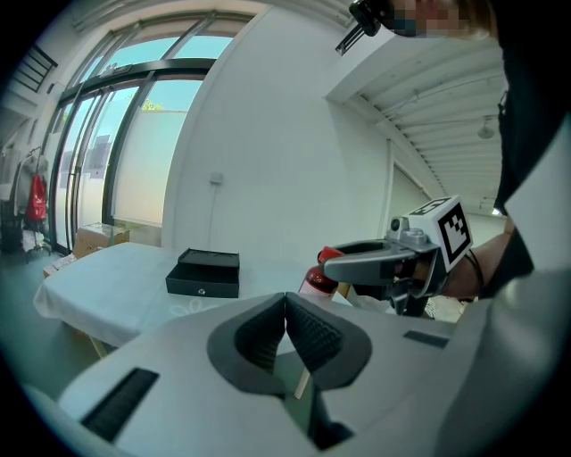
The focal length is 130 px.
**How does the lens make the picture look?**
Wide and curved, with dark corners

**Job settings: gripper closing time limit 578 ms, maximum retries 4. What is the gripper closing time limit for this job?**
The gripper closing time limit is 578 ms.

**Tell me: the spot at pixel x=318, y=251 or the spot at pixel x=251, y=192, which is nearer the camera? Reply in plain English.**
The spot at pixel x=251, y=192 is closer to the camera.

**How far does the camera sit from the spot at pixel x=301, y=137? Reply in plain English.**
Roughly 107.3 centimetres from the viewpoint.

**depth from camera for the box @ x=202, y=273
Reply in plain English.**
Its depth is about 46.9 centimetres.

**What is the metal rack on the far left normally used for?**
Hanging clothes and bags

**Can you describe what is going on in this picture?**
A gripper-mounted camera looks across a bright white room with a cloth-covered table that has an open black box on it. On the right, a person holds another gripper with a black-and-white marker cube, next to a red bottle-like object. Tall arched windows and a clothes rack are on the left.

